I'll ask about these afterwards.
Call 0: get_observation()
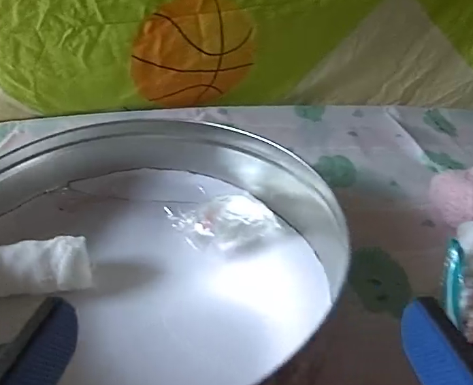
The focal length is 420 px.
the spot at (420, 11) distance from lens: 47 cm
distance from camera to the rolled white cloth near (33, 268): 24 cm
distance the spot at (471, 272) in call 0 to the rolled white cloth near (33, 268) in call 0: 26 cm
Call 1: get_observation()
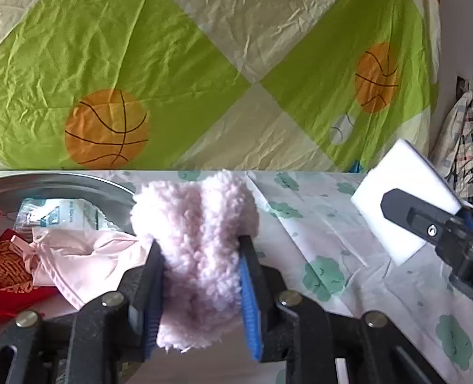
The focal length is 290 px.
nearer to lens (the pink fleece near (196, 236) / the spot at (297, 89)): the pink fleece near (196, 236)
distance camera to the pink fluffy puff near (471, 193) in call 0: 30 cm
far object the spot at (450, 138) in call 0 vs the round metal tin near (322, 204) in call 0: the spot at (450, 138) in call 0
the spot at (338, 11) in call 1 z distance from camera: 44 cm
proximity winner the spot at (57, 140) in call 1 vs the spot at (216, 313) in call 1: the spot at (216, 313) in call 1
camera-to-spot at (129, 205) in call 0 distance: 34 cm
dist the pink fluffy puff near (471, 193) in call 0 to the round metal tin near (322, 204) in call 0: 15 cm
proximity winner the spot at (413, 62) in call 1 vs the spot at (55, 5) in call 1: the spot at (55, 5) in call 1
